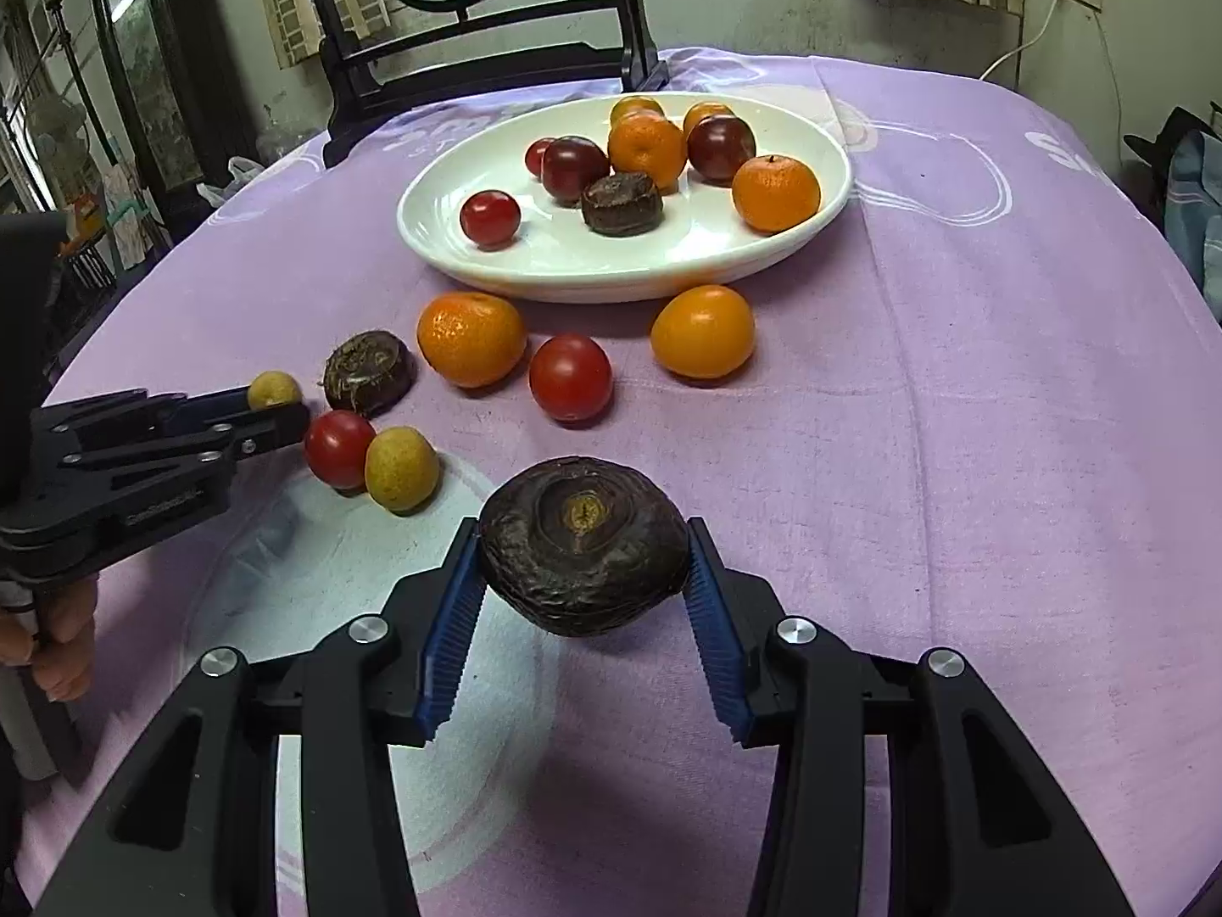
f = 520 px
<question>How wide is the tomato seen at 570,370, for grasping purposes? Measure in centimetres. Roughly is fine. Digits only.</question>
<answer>3</answer>
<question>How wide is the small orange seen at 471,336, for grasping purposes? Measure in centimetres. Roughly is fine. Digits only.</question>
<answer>4</answer>
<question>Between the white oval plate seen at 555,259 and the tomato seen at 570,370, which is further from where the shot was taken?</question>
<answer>white oval plate</answer>
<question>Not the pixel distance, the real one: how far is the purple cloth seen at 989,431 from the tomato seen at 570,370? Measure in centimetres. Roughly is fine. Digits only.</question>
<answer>16</answer>
